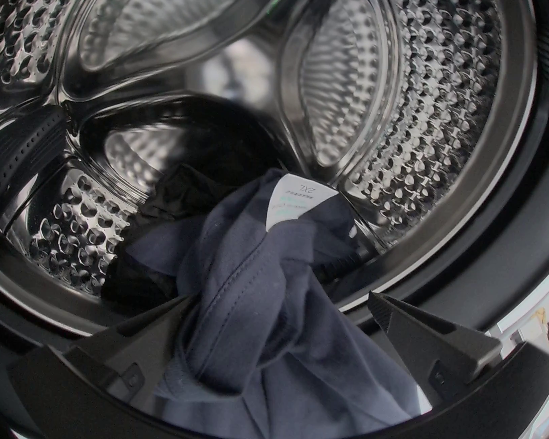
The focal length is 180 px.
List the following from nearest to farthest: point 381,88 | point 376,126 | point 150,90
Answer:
point 150,90 → point 381,88 → point 376,126

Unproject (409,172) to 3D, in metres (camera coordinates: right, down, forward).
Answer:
(0.209, -0.070, 0.220)

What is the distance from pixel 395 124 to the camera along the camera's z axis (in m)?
0.23

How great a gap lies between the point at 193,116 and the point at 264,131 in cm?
9.6

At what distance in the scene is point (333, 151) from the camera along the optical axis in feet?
0.92

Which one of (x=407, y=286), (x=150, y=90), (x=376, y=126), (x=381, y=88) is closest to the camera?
(x=407, y=286)

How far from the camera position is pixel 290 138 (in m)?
0.23

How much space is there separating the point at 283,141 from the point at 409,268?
21.7 centimetres

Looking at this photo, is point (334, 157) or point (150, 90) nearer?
point (150, 90)

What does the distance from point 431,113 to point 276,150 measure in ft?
0.82

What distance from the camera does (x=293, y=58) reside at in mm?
149

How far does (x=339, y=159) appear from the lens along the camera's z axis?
296 millimetres

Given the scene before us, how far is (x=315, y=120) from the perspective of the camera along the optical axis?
0.23 metres

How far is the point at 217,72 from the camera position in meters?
0.15

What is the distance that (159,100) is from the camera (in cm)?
15.3

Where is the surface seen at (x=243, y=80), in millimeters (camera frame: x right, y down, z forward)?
(-37, -157, 160)

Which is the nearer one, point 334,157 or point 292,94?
point 292,94

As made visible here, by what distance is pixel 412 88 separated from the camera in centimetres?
18.2

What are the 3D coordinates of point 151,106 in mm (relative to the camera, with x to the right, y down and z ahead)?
(-148, -131, 157)

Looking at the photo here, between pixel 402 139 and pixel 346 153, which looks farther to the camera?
pixel 346 153

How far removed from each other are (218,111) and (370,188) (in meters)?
0.27

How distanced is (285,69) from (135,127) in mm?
203

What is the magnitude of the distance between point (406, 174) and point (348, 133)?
0.397 feet
